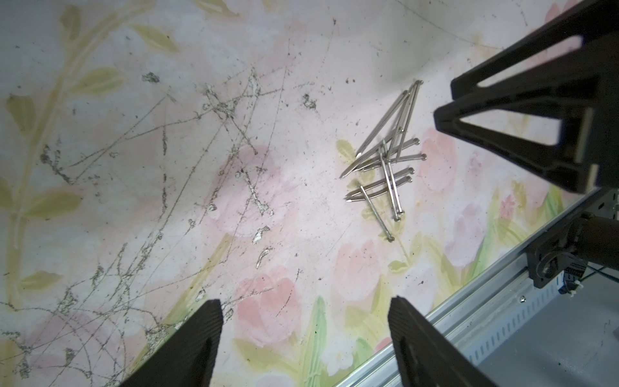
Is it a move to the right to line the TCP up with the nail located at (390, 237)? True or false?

true

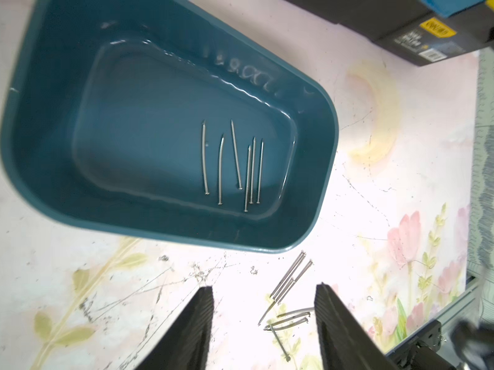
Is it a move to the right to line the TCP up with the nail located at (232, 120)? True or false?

false

